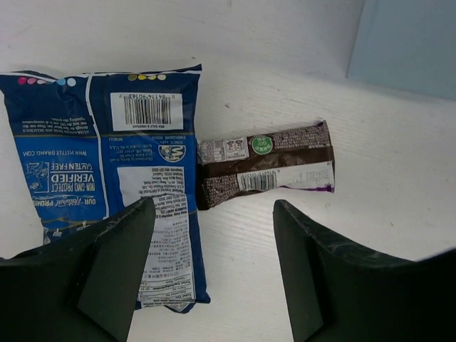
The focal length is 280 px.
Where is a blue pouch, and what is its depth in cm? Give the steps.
Pixel: (105, 140)
Endpoints: (31, 194), (195, 188)
Size in the image = √((195 - 31)² + (194 - 188)²) = 164 px
Real size ≈ 12.3 cm
Depth = focal length · real size / size in the image = 280 · 12.3 / 164 = 21.0 cm
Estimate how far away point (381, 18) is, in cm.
22.7
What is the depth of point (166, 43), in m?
0.23
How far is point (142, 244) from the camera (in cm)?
13.1
